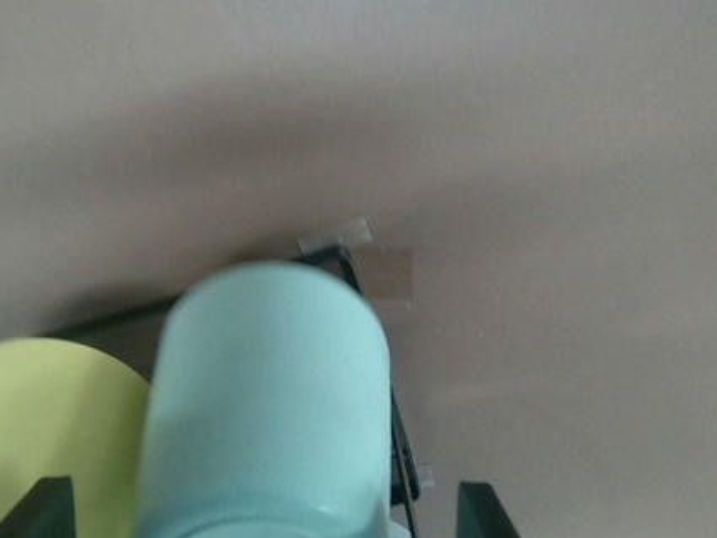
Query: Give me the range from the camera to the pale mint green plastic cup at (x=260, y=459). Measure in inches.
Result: 5.8in.
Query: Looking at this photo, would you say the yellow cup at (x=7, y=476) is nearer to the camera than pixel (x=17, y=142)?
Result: Yes.
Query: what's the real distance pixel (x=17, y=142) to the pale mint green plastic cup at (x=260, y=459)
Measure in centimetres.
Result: 18.6cm.
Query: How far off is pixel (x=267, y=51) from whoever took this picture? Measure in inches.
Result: 10.0in.
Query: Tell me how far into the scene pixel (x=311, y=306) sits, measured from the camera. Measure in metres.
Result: 0.186m.
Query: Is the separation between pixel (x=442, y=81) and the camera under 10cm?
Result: No.
